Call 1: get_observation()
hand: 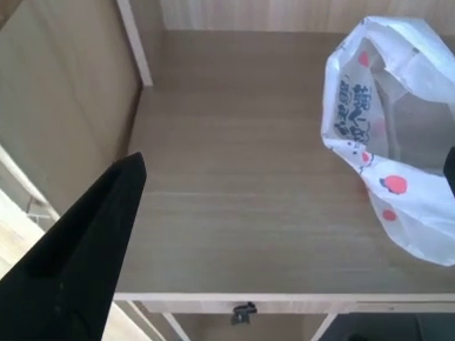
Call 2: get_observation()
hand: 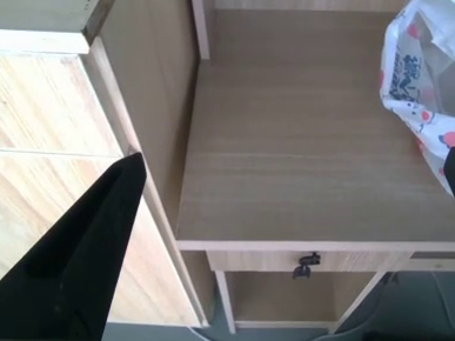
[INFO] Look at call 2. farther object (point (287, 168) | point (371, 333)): point (371, 333)
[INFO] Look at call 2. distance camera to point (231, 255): 551 millimetres
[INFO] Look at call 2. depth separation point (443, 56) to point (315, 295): 418 millimetres
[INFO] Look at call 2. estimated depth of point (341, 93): 615 millimetres
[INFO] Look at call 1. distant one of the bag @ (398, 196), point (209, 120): point (209, 120)
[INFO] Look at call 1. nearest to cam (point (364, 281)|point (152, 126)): point (364, 281)
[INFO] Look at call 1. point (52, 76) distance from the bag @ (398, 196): 391 millimetres
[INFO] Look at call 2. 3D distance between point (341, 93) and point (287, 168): 176 millimetres
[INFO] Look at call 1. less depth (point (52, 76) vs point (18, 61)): point (18, 61)
